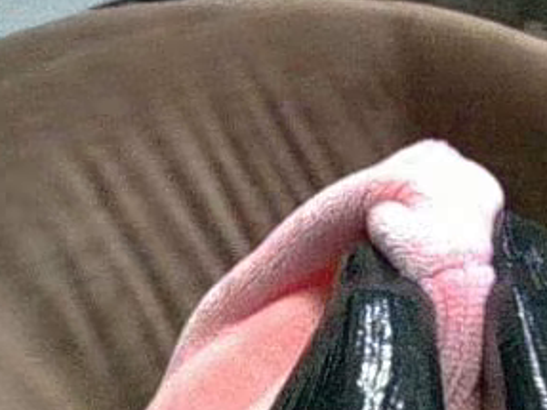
What distance separates the spot at pixel [483, 273] from the camera? Use meters.
Looking through the camera, the spot at pixel [483, 273] is about 0.082 m away.
How far back from the lens is the spot at pixel [342, 195]? Use meters.
The distance from the camera to the spot at pixel [342, 195] is 0.103 m.
Does the camera see the spot at pixel [542, 48] from a shorter distance than the spot at pixel [100, 164]?
no
The spot at pixel [124, 61] to the spot at pixel [100, 164], how far? Use meters.
As the crow flies, the spot at pixel [124, 61] to the spot at pixel [100, 164] is 0.097 m.
The spot at pixel [16, 96] closer than the spot at pixel [330, 241]?
no
If I'm looking through this camera, how far away is the spot at pixel [124, 61]? Use meters.
The distance from the camera to the spot at pixel [124, 61] is 0.647 m.
